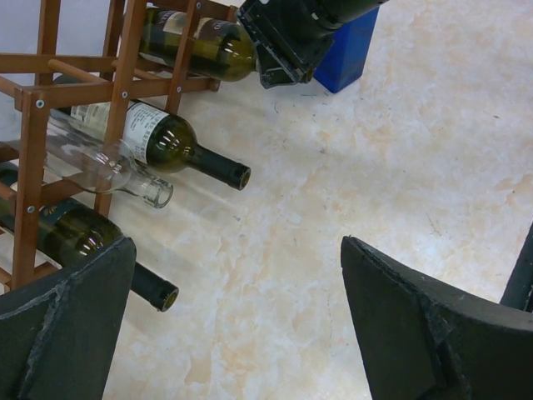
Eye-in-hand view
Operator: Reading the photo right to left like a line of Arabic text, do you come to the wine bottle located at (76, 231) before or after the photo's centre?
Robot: after
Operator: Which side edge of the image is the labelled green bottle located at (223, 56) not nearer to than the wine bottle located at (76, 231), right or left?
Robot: left
